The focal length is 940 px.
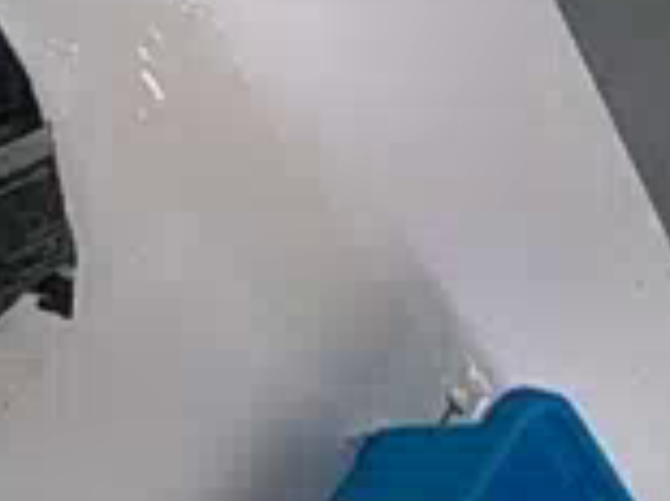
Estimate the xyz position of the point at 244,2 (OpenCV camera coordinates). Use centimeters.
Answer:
(-3.3, -8.7, 33.5)

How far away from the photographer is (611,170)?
0.505 meters

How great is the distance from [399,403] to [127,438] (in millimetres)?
137

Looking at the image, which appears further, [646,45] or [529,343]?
[646,45]

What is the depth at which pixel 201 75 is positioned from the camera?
0.325 m

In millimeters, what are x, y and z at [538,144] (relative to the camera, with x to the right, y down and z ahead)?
(89, -48, 462)

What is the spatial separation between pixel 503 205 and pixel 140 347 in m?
0.199

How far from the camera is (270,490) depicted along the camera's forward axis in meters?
0.362

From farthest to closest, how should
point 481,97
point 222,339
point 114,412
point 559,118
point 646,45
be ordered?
point 646,45 > point 559,118 > point 481,97 > point 222,339 > point 114,412

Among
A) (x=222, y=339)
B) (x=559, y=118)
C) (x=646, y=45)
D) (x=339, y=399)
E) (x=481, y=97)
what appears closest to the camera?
(x=222, y=339)

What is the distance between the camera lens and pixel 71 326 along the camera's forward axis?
295 mm

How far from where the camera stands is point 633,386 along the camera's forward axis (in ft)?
1.776

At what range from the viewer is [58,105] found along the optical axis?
28.7cm

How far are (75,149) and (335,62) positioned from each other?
117 mm

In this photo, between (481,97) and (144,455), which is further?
(481,97)

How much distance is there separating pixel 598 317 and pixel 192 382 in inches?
10.01

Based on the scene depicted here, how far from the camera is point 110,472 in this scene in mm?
309

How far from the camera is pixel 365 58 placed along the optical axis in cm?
37.9

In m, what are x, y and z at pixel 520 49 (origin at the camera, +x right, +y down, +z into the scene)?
(0.078, -0.088, 0.446)

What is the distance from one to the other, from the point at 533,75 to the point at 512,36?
23 mm

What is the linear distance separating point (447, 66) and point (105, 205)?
0.571 ft

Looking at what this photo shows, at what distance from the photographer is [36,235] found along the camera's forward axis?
0.810 feet

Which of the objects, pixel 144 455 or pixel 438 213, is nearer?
pixel 144 455
